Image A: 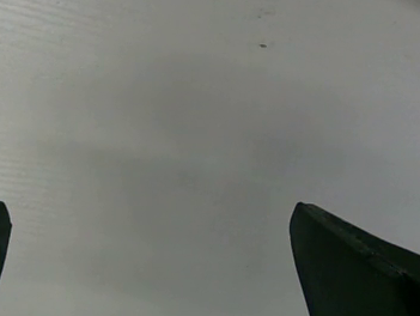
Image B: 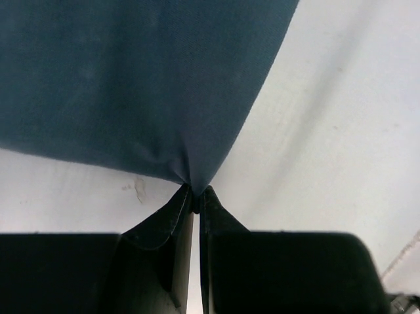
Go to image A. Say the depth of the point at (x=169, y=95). 25.0 cm
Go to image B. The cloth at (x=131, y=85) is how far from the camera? 13.0 cm
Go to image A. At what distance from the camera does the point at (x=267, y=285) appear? 29.2 cm
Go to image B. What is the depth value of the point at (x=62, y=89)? 12.5 cm
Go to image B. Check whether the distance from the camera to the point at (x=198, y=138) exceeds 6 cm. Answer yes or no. yes
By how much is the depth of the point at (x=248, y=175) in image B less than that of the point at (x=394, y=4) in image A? 9.5 cm
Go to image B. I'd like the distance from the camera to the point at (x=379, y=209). 22.9 cm
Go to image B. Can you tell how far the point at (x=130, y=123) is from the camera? 13.5 cm
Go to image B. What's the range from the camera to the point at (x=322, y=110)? 16.8 cm
